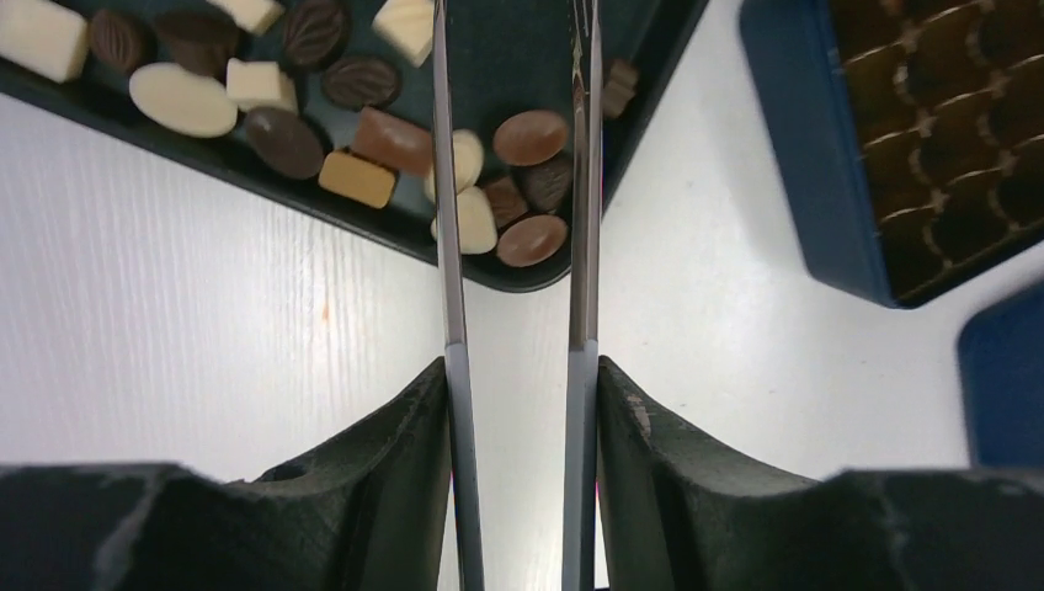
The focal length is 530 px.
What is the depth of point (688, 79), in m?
0.279
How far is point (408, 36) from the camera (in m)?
0.232
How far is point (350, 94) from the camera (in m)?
0.235
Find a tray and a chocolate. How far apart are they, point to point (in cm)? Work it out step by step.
Tray: at (509, 36), depth ~ 25.4 cm
Chocolate: at (285, 142), depth ~ 23.3 cm
Difference in the image plane ~ 11.3 cm
Depth difference = 25.4 - 23.3 = 2.1 cm
Distance = sqrt(difference in the image plane**2 + depth difference**2) = sqrt(11.3**2 + 2.1**2) = 11.5 cm
